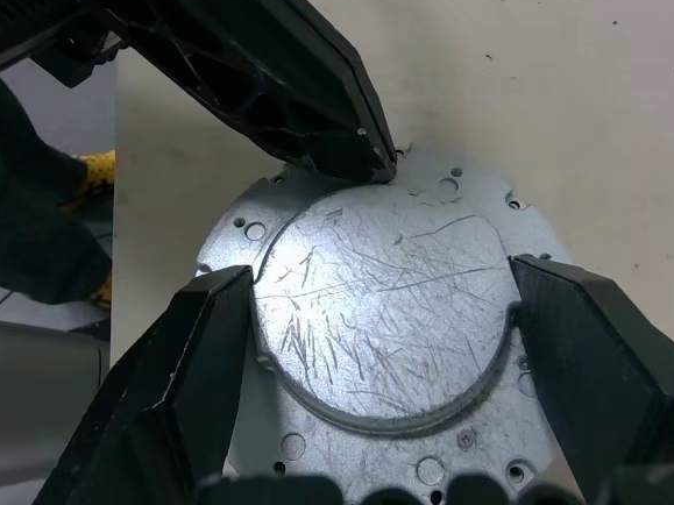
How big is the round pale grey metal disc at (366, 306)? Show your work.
Actual size ~ 5.2 cm
Endpoints: (255, 291), (505, 325)
Apparent size = sqrt((505 - 255)**2 + (325 - 291)**2) = 252 px
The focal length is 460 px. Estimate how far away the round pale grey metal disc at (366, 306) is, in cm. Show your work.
Depth = focal length * actual size / apparent size = 460 * 5.2 / 252 = 9.5 cm
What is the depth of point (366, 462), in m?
0.083
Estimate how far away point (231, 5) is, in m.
0.077
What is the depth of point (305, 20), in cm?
8.5
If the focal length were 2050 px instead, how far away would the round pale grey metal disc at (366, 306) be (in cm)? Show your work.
Depth = focal length * actual size / apparent size = 2050 * 5.2 / 252 = 42.3 cm
